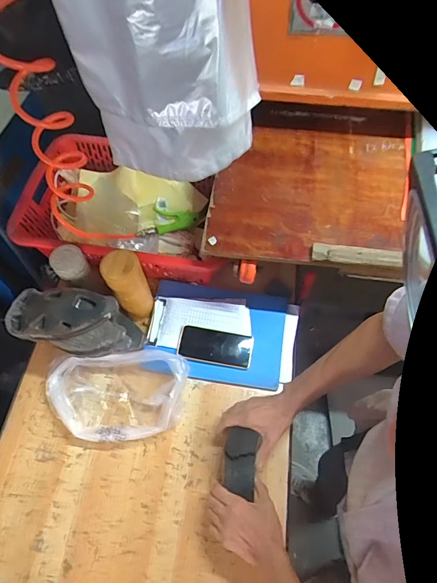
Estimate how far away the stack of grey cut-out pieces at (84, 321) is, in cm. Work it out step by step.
Edge pixels: (10, 304), (146, 341)
Physical size across the line of sight ≈ 30.7 cm
Size in the image = √((146 - 10)² + (341 - 304)²) = 141 px
Focal length ≈ 370 px
Depth = focal length · physical size / size in the image = 370 · 30.7 / 141 = 80.6 cm
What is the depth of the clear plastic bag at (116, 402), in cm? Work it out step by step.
Edge pixels: (45, 391), (186, 381)
Physical size across the line of sight ≈ 30.5 cm
Size in the image = √((186 - 45)² + (391 - 381)²) = 141 px
Depth = focal length · physical size / size in the image = 370 · 30.5 / 141 = 80.0 cm
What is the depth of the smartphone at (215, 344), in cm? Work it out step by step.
Edge pixels: (179, 340), (251, 354)
Physical size across the line of sight ≈ 16.8 cm
Size in the image = √((251 - 179)² + (354 - 340)²) = 73 px
Depth = focal length · physical size / size in the image = 370 · 16.8 / 73 = 85.2 cm
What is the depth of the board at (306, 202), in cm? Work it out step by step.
Edge pixels: (211, 192), (403, 209)
Physical size across the line of sight ≈ 41.5 cm
Size in the image = √((403 - 211)² + (209 - 192)²) = 193 px
Depth = focal length · physical size / size in the image = 370 · 41.5 / 193 = 79.6 cm
